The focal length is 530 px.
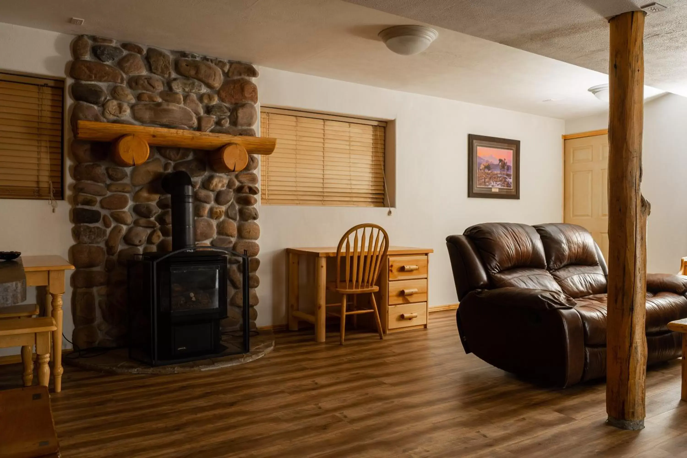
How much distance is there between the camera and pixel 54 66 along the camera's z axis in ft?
12.1

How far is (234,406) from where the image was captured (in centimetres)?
277

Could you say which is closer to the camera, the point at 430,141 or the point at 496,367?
the point at 496,367

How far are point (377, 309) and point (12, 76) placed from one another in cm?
320

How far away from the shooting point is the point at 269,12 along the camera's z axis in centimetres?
334

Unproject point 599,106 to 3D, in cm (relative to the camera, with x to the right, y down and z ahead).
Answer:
(293, -140, 603)

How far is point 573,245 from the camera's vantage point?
13.6ft

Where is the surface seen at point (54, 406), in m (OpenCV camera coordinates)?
(-1.50, 0.92, 2.75)

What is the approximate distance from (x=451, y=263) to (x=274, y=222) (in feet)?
5.70

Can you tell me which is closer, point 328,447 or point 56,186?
point 328,447

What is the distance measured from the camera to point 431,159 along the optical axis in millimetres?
5602

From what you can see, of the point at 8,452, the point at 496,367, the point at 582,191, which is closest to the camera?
the point at 8,452

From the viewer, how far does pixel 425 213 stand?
557 cm

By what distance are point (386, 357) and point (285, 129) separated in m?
2.25

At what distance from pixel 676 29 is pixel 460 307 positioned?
1997 mm

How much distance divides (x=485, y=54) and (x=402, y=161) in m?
1.51

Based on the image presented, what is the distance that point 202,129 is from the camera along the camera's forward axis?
13.8 ft

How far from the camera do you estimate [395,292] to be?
14.9ft

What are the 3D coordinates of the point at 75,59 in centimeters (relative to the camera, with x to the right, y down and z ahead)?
(-190, -120, 373)

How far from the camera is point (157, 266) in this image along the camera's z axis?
3.44m

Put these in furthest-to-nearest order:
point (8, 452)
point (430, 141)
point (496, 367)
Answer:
1. point (430, 141)
2. point (496, 367)
3. point (8, 452)

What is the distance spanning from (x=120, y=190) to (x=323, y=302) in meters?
1.76

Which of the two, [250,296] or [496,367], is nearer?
[496,367]
